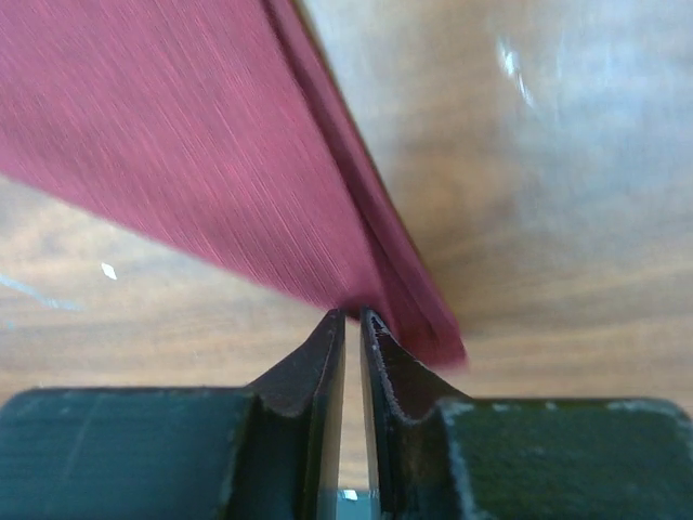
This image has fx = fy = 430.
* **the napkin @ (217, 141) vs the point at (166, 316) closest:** The napkin @ (217, 141).
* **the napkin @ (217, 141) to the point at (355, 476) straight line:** 186 mm.
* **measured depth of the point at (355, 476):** 229 mm.
